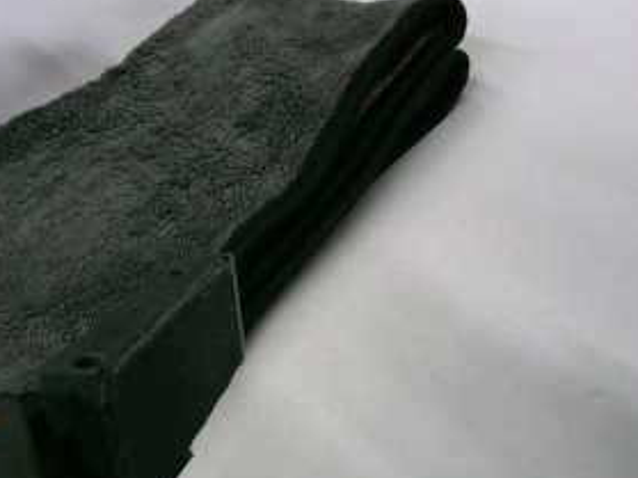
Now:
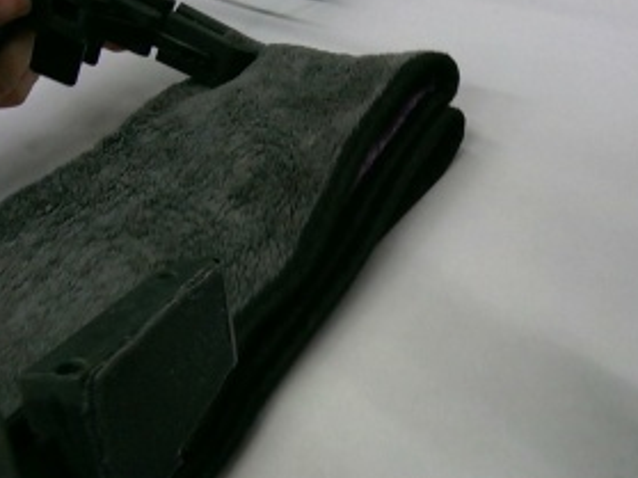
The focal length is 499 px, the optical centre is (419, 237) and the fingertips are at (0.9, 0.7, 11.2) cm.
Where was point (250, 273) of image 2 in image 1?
[253, 192]
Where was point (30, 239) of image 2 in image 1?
[37, 159]
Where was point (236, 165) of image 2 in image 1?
[243, 95]
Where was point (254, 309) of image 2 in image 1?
[257, 223]
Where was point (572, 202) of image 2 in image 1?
[570, 146]
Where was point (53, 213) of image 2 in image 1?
[60, 137]
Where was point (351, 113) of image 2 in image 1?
[360, 50]
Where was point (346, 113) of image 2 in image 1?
[355, 51]
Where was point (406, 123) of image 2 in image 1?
[412, 62]
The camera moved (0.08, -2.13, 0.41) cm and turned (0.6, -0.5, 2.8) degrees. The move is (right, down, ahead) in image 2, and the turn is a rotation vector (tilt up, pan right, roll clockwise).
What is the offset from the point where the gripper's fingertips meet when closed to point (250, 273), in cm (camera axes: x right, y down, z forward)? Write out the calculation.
In image 1: (253, 192)
Lens distortion: small
Without the rotation = (253, 192) rotated by (-0.6, 0.5, -2.8) degrees = (256, 205)
Disparity in y = 205 - 273 = -68 px
Pixels from centre = 205 - 237 = -32 px
Depth = (focal length × move down - pixels from centre × move ahead) / disparity = (499 × (-2.13) - (-32) × 0.41) / (-68) = (-1062.87 - (-13.12)) / (-68) = -1049.75 / (-68) = 15.4 cm
Right of the camera = (x - centre x) × depth / focal length = (250 - 419) × 15.4 / 499 = -5.2 cm
Down from the camera = (y - centre y) × depth / focal length = (273 - 237) × 15.4 / 499 = 1.1 cm
From the fingertips = (right, down, depth) - fingertips = (-5.2, 1.1, 15.4) - (0.9, 0.7, 11.2) = (-6.1, 0.4, 4.2) cm
Would the fingertips close on that exact spot? no
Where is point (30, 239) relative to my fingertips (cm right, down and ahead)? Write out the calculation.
In image 1: (37, 159)
Lens distortion: small
Without the rotation = (37, 159) rotated by (-0.6, 0.5, -2.8) degrees = (41, 183)
Disparity in y = 183 - 239 = -56 px
Pixels from centre = 183 - 237 = -54 px
Depth = (focal length × move down - pixels from centre × move ahead) / disparity = (499 × (-2.13) - (-54) × 0.41) / (-56) = (-1062.87 - (-22.14)) / (-56) = -1040.73 / (-56) = 18.6 cm
Right of the camera ≈ -14.7 cm
Down from the camera ≈ 0.1 cm
From the fingertips = (right, down, depth) - fingertips = (-14.7, 0.1, 18.6) - (0.9, 0.7, 11.2) = (-15.6, -0.6, 7.4) cm
Would the fingertips close on that exact spot? no
